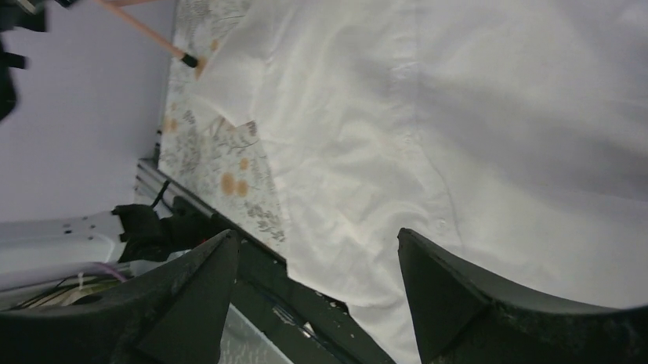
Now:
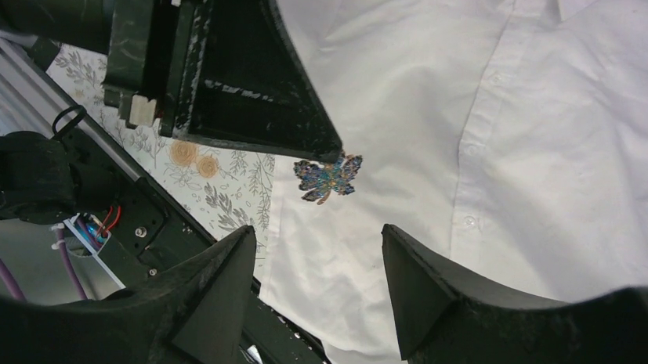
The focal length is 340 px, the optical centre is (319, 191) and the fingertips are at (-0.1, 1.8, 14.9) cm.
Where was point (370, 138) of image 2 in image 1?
[327, 110]
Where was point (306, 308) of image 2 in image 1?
[324, 276]
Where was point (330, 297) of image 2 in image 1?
[340, 261]
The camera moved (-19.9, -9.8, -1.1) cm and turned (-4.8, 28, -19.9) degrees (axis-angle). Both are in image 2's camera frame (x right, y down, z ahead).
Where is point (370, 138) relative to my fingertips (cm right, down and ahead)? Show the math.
In image 1: (327, 110)
Lens distortion: small
Without the rotation = (327, 110) rotated by (4.8, -28, 19.9) degrees = (188, 47)
Disparity in x = 188 - 370 = -182 px
Pixels from centre = 188 - 319 = -131 px
Depth = (focal length * move right - pixels from centre * move ahead) / disparity = (340 * (-19.9) - (-131) * (-1.1)) / (-182) = (-6766 - 144.1) / (-182) = -6910.1 / (-182) = 38.0 cm
Right of the camera ~ 5.6 cm
Down from the camera ~ -5.8 cm
Offset = (right, down, depth) - fingertips = (5.6, -5.8, 38.0) - (-0.1, 1.8, 14.9) = (5.7, -7.6, 23.1) cm
If I closed now, would that point be between the fingertips? no
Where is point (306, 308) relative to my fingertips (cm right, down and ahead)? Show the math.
In image 1: (324, 276)
Lens distortion: small
Without the rotation = (324, 276) rotated by (4.8, -28, 19.9) degrees = (120, 221)
Disparity in x = 120 - 306 = -186 px
Pixels from centre = 120 - 319 = -199 px
Depth = (focal length * move right - pixels from centre * move ahead) / disparity = (340 * (-19.9) - (-199) * (-1.1)) / (-186) = (-6766 - 218.9) / (-186) = -6984.9 / (-186) = 37.6 cm
Right of the camera ~ -1.4 cm
Down from the camera ~ 13.1 cm
Offset = (right, down, depth) - fingertips = (-1.4, 13.1, 37.6) - (-0.1, 1.8, 14.9) = (-1.3, 11.3, 22.7) cm
If I closed now, would that point be between the fingertips? no
